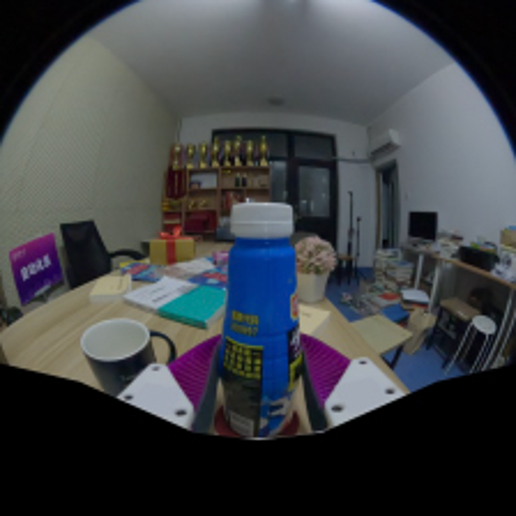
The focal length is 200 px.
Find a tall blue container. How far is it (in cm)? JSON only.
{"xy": [261, 358], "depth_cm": 9.9}
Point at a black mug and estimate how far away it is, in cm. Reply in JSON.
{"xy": [116, 351], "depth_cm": 16.5}
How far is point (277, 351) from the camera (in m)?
0.100
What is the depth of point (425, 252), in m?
1.560
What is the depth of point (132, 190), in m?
2.169
